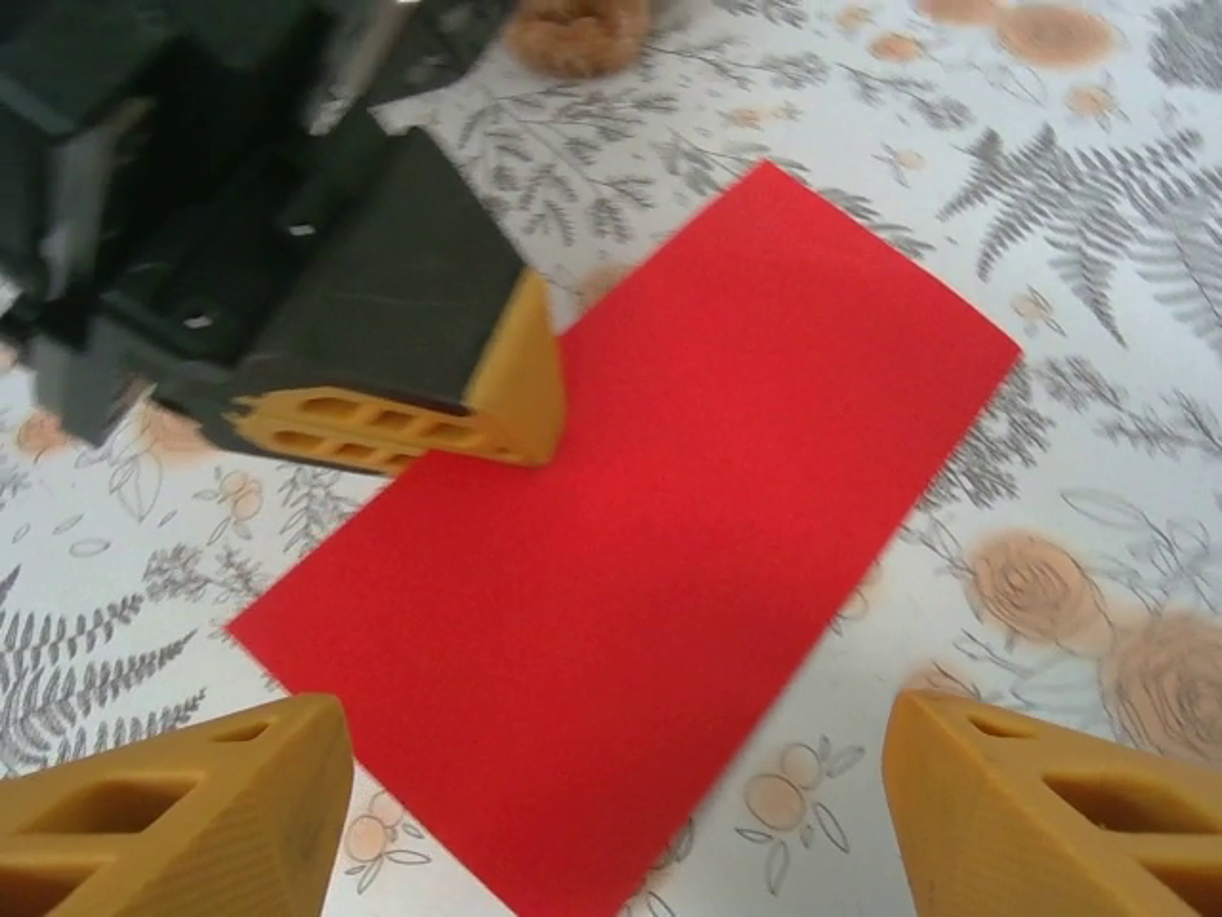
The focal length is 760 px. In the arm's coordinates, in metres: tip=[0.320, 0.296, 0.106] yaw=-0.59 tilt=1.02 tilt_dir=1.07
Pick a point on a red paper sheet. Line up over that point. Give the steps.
Red paper sheet: pixel (554, 648)
Spot straight below the gripper: (675, 812)
Error right in the image ≈ -0.022 m
Error up in the image ≈ 0.029 m
Image right, in the arm's axes = (cos(yaw), sin(yaw)) = (cos(-0.59), sin(-0.59)) = (0.831, -0.556)
Image up, in the arm's axes = (-sin(yaw), cos(yaw)) = (0.556, 0.831)
Move = error right × image right + error up × image up = -0.022 × (0.831, -0.556) + 0.029 × (0.556, 0.831) = (-0.002, 0.036) m
New position = tip + move = (0.320, 0.296) + (-0.002, 0.036) = (0.318, 0.332) m
Distance to move = √((-0.002)² + 0.036²) = 0.036 m
Lined up already (within 0.02 m)? 0.036 ≥ 0.02, so no
